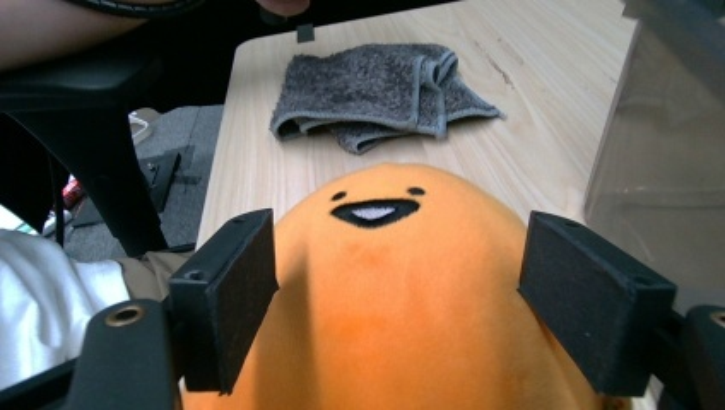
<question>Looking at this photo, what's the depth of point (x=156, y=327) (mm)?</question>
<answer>57 millimetres</answer>
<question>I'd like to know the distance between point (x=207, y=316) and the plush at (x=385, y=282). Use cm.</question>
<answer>4 centimetres</answer>
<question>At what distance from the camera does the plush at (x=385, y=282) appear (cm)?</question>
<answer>8 centimetres</answer>
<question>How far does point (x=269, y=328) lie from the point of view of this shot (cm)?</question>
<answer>9 centimetres</answer>
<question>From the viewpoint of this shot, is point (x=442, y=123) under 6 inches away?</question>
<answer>no</answer>
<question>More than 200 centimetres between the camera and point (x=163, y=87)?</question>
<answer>no</answer>
